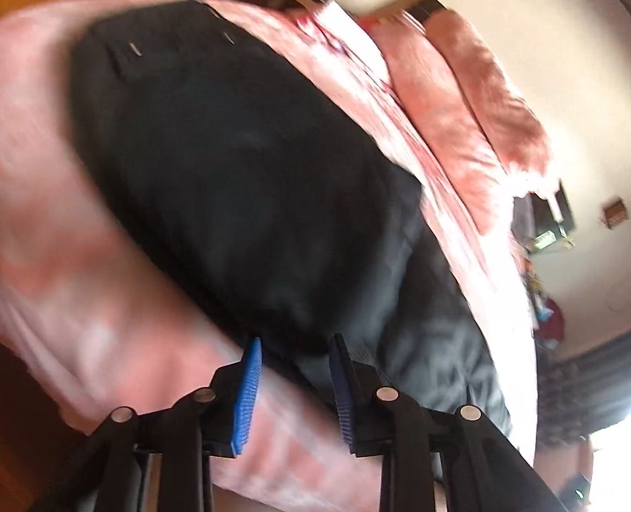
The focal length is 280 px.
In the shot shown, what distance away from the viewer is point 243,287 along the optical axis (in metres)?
0.134

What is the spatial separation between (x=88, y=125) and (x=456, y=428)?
0.694 ft

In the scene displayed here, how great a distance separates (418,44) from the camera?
1.793 feet

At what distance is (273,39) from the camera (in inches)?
13.79

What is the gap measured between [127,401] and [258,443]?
0.224ft

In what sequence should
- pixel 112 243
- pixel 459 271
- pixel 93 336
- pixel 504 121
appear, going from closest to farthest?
pixel 93 336 → pixel 112 243 → pixel 459 271 → pixel 504 121

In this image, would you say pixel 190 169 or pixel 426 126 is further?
pixel 426 126

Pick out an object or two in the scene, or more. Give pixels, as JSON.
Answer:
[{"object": "pants", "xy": [228, 186]}]

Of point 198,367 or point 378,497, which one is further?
point 378,497

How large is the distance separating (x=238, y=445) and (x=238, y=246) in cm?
9.4

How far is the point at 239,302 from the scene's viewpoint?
13.3 centimetres

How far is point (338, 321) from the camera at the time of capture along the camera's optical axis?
6.05 inches

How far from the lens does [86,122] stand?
0.105 m

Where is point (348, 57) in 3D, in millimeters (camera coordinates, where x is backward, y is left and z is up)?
(-564, -90, 491)

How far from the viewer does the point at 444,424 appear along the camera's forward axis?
0.066 m

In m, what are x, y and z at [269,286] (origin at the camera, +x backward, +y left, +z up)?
(-0.139, 0.023, -0.016)

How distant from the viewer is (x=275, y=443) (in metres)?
0.123

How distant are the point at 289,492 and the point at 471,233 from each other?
0.647m
